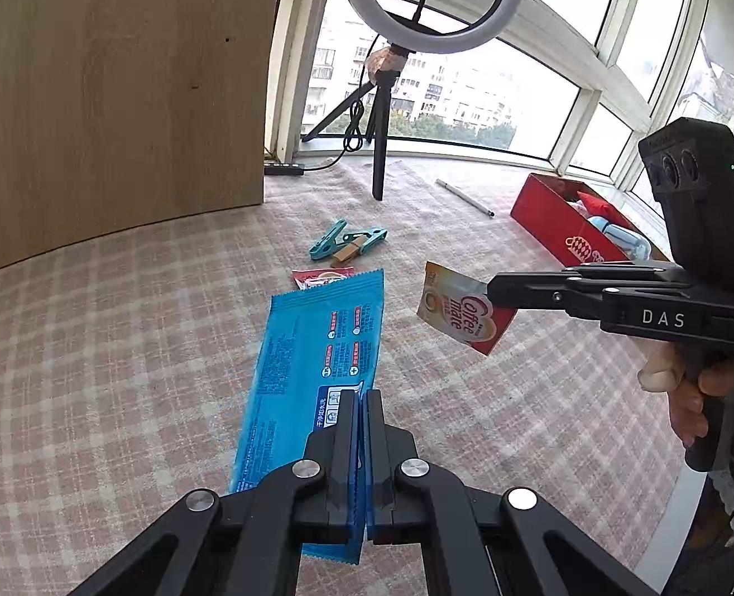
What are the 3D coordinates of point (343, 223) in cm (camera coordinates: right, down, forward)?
(-2.5, -8.0, 36.1)

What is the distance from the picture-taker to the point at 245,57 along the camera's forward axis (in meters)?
0.29

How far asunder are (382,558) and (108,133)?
44.2 cm

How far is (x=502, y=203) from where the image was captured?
0.59m

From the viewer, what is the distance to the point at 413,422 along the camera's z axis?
0.803 feet

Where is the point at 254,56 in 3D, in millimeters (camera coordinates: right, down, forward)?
(-121, -266, 293)

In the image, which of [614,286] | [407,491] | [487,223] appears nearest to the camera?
[407,491]

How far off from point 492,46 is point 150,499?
2.895ft

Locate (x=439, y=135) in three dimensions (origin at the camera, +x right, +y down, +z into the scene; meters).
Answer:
(0.163, -0.364, 0.697)

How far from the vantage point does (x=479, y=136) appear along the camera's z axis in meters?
0.76

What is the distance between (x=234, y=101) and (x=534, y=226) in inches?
19.19

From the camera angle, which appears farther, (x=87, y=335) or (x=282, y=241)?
(x=282, y=241)

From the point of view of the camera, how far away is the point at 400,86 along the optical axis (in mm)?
563

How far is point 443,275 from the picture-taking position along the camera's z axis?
192 millimetres

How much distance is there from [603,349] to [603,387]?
7.0 cm

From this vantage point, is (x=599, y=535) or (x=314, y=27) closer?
(x=599, y=535)

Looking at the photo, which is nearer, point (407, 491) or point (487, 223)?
point (407, 491)

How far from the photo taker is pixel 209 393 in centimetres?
22.1

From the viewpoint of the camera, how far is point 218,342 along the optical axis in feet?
0.83

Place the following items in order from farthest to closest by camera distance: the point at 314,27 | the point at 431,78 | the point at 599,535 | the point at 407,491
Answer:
the point at 431,78
the point at 314,27
the point at 599,535
the point at 407,491

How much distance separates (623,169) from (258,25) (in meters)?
1.70

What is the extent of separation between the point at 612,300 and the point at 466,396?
0.18 m

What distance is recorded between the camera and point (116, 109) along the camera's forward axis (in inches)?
9.49
